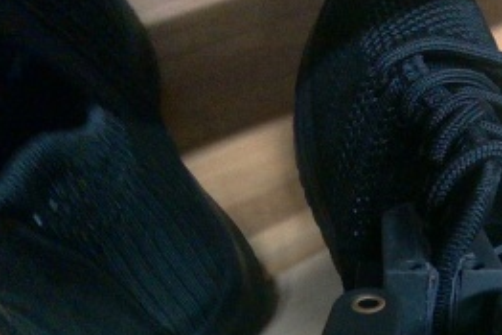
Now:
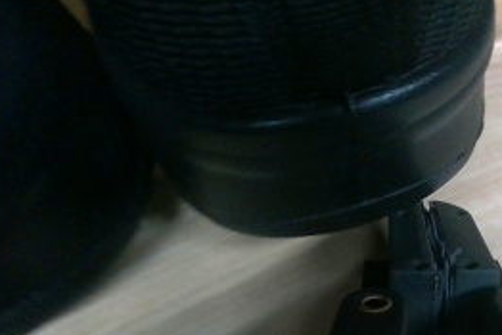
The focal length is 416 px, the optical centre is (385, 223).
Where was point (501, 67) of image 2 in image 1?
hidden
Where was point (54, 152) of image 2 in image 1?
[241, 287]
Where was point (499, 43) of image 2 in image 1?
hidden
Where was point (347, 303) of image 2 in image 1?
on the gripper
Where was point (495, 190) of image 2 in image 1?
hidden
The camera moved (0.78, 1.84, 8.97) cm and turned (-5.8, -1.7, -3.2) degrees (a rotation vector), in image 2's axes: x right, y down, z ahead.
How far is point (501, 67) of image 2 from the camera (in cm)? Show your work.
Match in image 1: hidden, so can't triangulate
Estimated depth: about 13.7 cm
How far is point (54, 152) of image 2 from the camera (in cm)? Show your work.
Match in image 1: (241, 287)
Lens distortion: small
With the camera's turn undone = (241, 287) rotated by (5.8, 1.7, 3.2) degrees = (254, 236)
Disparity in x = 254 - 54 = 200 px
Pixels from centre = 254 - 385 = -131 px
Depth = (focal length * move right - pixels from centre * move ahead) / disparity = (416 * 0.78 - (-131) * 8.97) / 200 = (324.48 - (-1175.07)) / 200 = 1499.55 / 200 = 7.5 cm
